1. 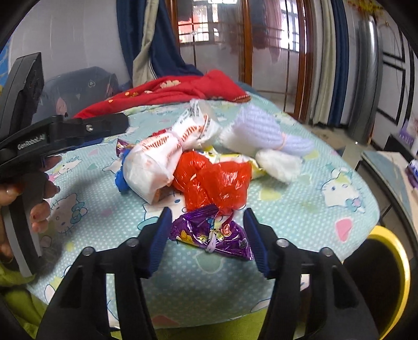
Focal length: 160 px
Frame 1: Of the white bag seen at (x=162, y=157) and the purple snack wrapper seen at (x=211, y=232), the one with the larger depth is the white bag.
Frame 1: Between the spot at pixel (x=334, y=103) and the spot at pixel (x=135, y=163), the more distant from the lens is the spot at pixel (x=334, y=103).
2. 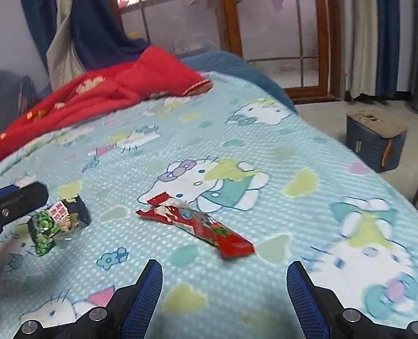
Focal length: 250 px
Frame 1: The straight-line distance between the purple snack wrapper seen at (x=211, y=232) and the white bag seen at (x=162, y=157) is 8.8 cm.
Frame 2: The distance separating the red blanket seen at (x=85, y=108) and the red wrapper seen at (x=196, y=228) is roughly 46.3 cm.
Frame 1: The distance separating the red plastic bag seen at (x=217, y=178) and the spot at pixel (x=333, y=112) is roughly 220.6 cm.
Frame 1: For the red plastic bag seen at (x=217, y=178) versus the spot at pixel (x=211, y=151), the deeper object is the spot at pixel (x=211, y=151).
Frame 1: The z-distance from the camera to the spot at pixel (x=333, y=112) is 146.8 cm.
